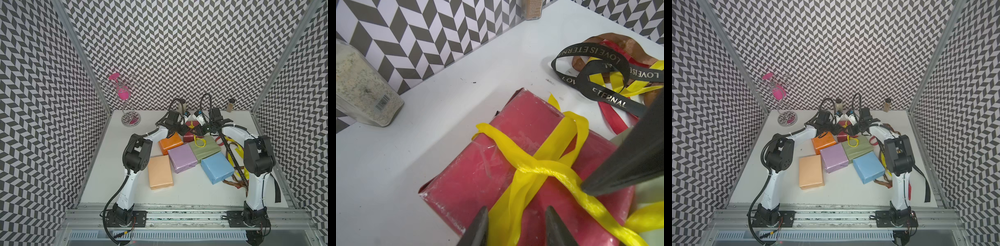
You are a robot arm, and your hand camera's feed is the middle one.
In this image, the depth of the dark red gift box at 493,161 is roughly 0.111 m.
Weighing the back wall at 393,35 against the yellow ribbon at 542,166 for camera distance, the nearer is the yellow ribbon.
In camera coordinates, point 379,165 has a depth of 0.189 m.
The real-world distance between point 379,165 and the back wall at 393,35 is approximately 0.179 m.
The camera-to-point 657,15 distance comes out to 0.371 m.
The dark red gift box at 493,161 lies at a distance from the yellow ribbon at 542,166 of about 0.038 m.
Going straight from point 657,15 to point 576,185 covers 0.573 m.
